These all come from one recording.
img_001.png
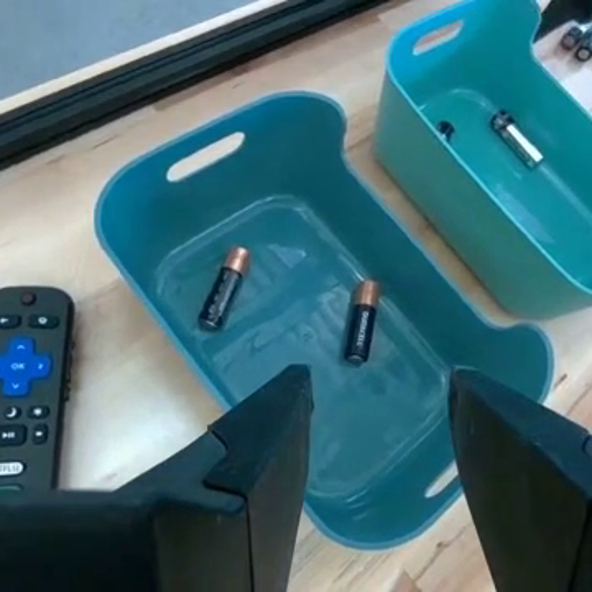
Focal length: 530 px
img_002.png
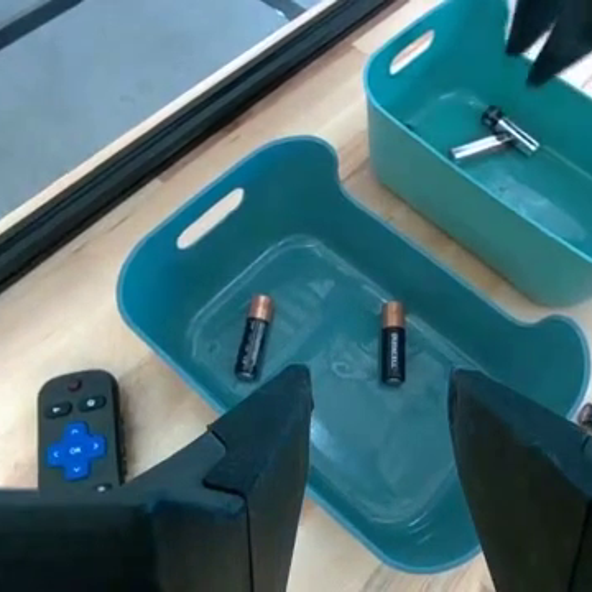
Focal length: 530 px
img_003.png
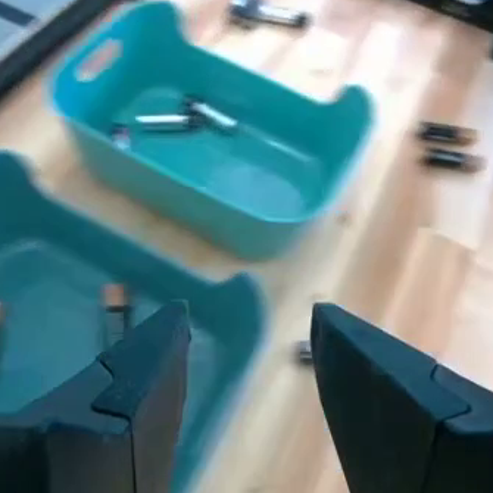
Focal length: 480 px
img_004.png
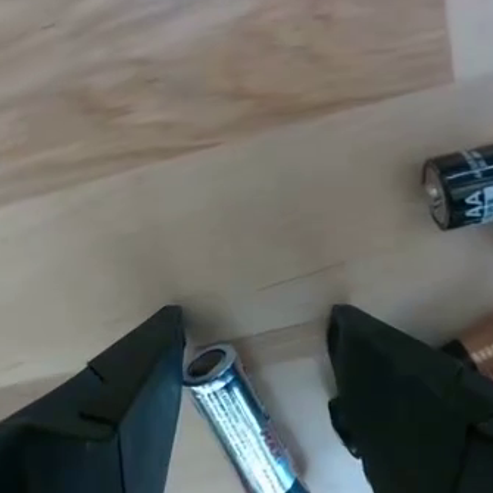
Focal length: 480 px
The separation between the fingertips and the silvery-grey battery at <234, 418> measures 0.020 m.
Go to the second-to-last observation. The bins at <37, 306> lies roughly 0.238 m from the fingertips.
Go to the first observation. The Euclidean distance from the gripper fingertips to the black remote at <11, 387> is 0.213 m.
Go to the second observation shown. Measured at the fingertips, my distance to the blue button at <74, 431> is 0.219 m.
